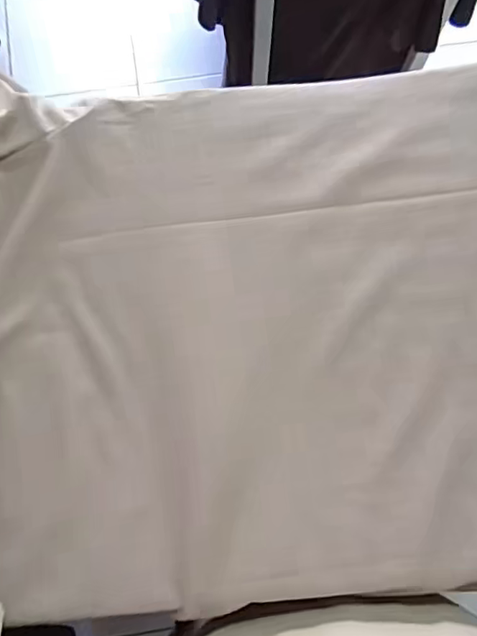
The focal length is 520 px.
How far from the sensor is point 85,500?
374 mm

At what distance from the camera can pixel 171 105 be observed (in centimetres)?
43.4

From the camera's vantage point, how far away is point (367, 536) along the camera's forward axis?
371mm

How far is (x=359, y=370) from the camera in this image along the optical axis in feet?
1.301

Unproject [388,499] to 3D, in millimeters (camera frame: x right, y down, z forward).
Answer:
(110, 133, 376)

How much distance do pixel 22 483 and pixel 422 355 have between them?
1.017 feet

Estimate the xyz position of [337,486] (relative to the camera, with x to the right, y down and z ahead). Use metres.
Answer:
(0.074, 0.126, 0.384)

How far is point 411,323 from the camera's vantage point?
15.66 inches

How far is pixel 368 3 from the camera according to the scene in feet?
3.170

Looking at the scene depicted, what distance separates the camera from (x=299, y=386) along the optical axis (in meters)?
0.401

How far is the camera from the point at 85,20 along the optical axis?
1.692 metres

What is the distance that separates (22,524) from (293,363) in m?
0.228

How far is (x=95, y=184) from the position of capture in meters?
0.418

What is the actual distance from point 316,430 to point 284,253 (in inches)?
5.54

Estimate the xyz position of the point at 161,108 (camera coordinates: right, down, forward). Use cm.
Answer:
(-6.4, -17.5, 43.3)

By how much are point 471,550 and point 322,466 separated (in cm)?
11.5
